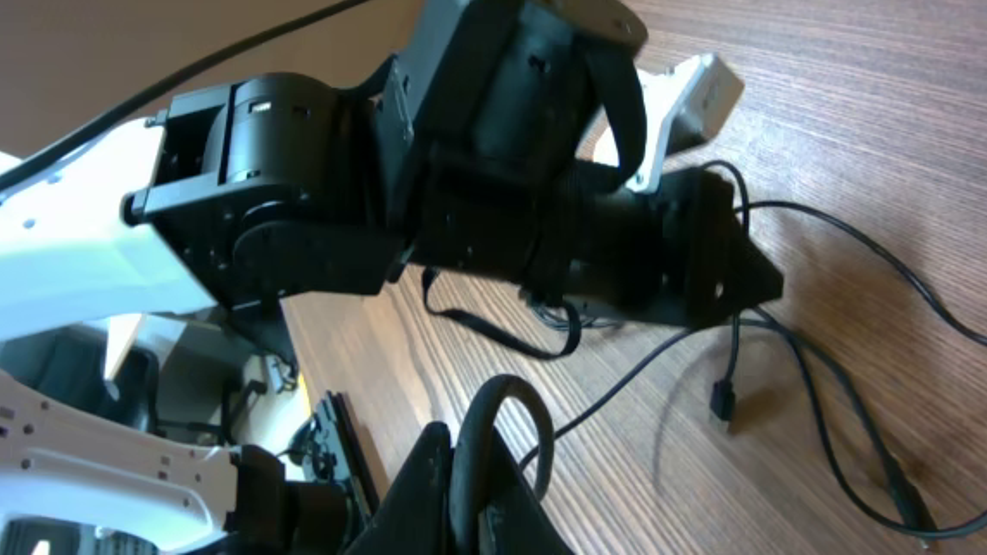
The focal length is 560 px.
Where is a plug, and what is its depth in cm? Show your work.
Location: (723, 399)
Endpoints: (717, 427), (727, 379)
Size in the image = √((727 - 717)² + (427 - 379)²) = 49 px
True size ≈ 2.9 cm
Depth = focal length × true size / size in the image = 560 × 2.9 / 49 = 33.1 cm
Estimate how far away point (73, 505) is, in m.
0.321
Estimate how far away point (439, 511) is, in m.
0.065
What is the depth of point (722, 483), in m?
0.313
